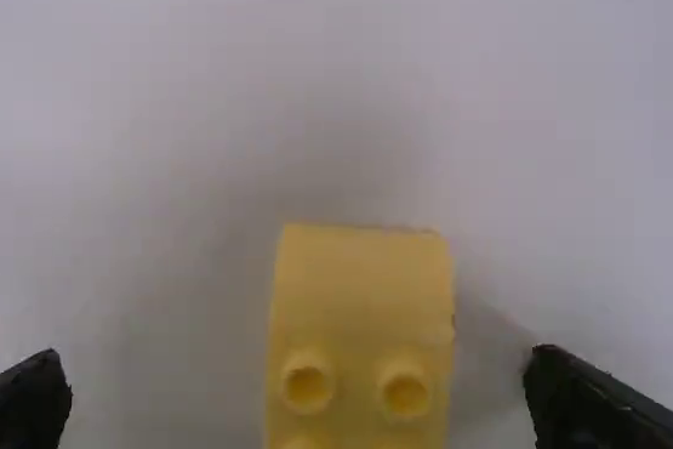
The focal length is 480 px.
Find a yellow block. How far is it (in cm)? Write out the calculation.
Pixel: (361, 334)
Edge pixels: (269, 356), (451, 364)
Apparent span = √((451 - 269)² + (364 - 356)²) = 182 px
Physical span ≈ 2.9 cm
Distance from the camera = focal length · physical span / apparent span = 480 · 2.9 / 182 = 7.6 cm
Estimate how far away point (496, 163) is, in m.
0.10
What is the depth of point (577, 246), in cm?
9.5
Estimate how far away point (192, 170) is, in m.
0.10
